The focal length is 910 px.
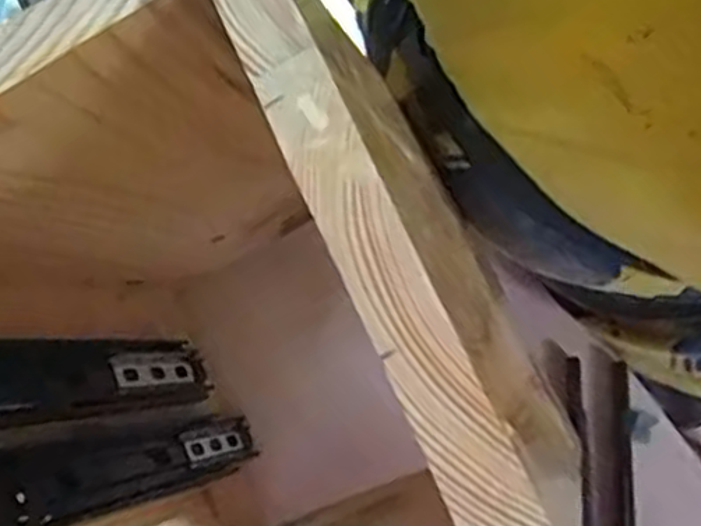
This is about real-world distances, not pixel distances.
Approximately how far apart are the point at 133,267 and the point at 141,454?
10.2cm

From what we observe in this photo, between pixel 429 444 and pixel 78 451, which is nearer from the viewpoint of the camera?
pixel 429 444

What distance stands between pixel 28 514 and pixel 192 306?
0.801 feet

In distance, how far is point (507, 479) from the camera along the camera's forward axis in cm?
20.6

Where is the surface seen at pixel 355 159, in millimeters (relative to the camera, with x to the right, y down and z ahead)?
(1, -25, 220)

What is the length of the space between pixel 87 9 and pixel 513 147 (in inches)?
8.20

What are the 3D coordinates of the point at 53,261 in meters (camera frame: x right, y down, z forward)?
(-0.137, 0.000, 0.408)

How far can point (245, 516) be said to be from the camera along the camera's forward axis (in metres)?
0.539

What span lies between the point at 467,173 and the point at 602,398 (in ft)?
0.702

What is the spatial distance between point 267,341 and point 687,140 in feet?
1.071

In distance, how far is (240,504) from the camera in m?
0.540

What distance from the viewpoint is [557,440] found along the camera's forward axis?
0.578m

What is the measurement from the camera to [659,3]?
0.890 ft

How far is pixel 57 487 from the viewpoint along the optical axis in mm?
354

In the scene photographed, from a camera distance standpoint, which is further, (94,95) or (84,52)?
(94,95)

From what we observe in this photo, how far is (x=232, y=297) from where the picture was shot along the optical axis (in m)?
0.572

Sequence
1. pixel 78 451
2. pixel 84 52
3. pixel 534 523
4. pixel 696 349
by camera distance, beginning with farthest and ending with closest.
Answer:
pixel 696 349 > pixel 78 451 > pixel 84 52 > pixel 534 523

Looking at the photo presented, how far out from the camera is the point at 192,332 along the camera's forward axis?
0.567 metres

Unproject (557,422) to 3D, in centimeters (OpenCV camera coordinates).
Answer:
(12.6, 9.7, 58.2)

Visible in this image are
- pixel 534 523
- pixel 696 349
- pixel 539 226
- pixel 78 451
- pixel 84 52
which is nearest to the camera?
pixel 534 523

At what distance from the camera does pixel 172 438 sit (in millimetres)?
458

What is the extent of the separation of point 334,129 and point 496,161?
21.7 cm

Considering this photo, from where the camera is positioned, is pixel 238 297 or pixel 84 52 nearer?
pixel 84 52
